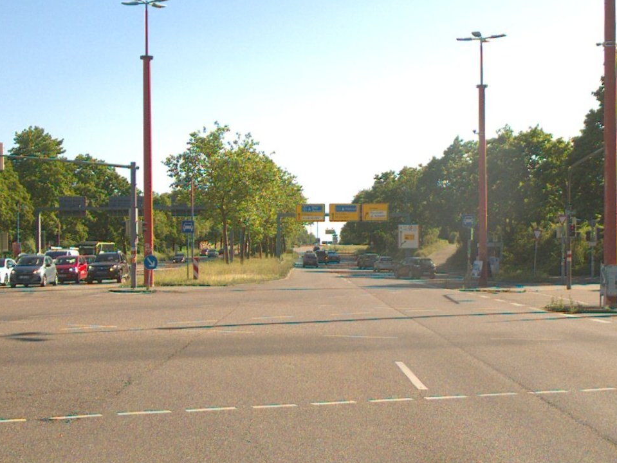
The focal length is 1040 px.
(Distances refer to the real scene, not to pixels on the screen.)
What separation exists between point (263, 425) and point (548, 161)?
2576 inches

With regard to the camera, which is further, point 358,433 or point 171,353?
point 171,353

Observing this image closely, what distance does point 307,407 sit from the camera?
1092 cm

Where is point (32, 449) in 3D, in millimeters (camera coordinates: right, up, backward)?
(-2253, -1697, -8450)

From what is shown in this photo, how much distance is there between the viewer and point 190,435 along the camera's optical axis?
9.12 meters

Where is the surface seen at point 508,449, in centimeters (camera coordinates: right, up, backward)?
(164, -171, -849)

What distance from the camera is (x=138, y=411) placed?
1060cm

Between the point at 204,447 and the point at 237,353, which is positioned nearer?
the point at 204,447

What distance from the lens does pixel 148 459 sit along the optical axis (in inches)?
318

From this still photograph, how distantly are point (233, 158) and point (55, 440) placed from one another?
71.4 meters

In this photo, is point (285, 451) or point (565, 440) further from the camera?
point (565, 440)

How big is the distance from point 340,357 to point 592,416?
6.14 metres

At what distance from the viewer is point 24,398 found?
11507 mm

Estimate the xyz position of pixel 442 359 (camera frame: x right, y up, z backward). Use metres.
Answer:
(2.03, -1.84, -15.61)

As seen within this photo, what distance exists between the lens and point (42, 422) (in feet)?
32.1

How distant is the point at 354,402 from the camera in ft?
36.7

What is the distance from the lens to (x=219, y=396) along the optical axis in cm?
1154

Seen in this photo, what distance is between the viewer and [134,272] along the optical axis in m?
46.4

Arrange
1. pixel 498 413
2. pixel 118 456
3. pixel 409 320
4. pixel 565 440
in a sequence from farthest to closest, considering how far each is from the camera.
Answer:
pixel 409 320 → pixel 498 413 → pixel 565 440 → pixel 118 456

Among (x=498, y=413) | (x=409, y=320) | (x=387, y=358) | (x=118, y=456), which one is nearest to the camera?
(x=118, y=456)

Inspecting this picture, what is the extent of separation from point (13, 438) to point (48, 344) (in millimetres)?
8927

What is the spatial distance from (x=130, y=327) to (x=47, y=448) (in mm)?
13392

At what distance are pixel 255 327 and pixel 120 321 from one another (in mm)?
3875
